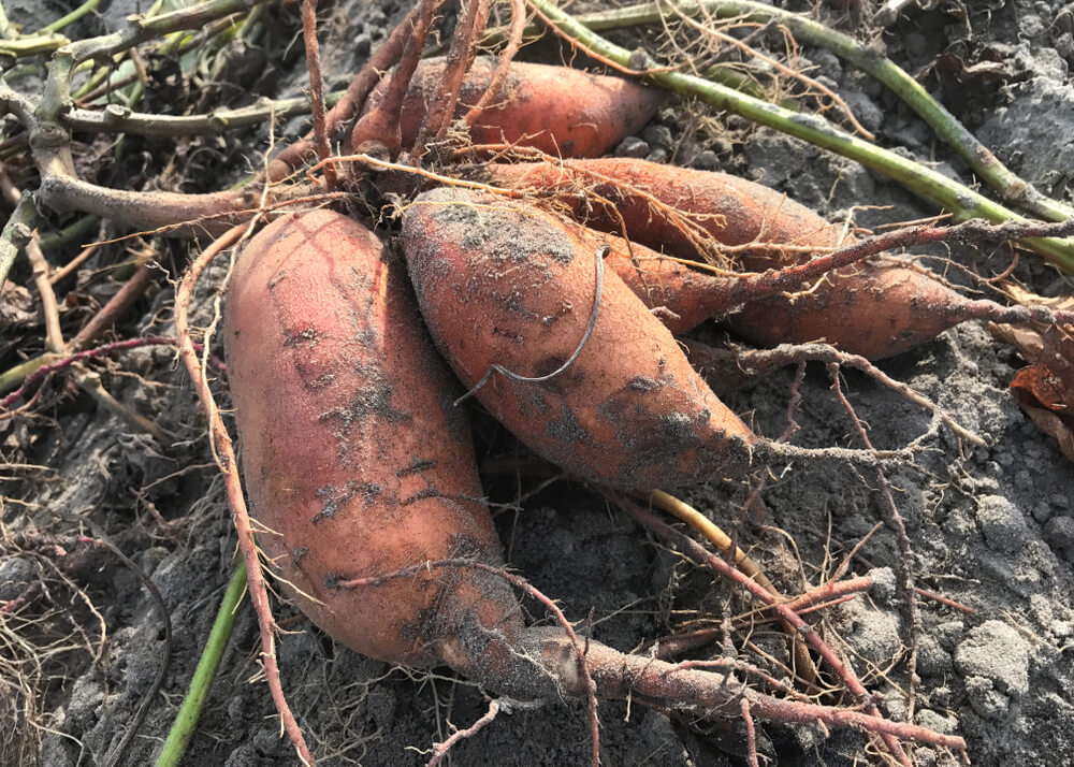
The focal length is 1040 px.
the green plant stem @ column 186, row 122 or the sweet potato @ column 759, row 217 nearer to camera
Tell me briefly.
The sweet potato is nearer the lens.

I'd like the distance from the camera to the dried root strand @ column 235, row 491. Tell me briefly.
I'd estimate 31.1 cm.

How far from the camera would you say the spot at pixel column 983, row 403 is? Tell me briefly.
Depth: 37.8 cm.

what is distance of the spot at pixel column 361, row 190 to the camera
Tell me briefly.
36.6 cm from the camera.

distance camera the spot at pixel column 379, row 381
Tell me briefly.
33.0 cm, roughly.

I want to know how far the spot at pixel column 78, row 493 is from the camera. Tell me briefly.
That's 41.9 cm.

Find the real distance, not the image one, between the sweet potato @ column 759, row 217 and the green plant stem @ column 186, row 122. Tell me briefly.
About 23.5 cm, straight-line.

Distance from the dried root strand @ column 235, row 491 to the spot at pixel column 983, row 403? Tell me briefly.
Straight line: 26.2 cm.

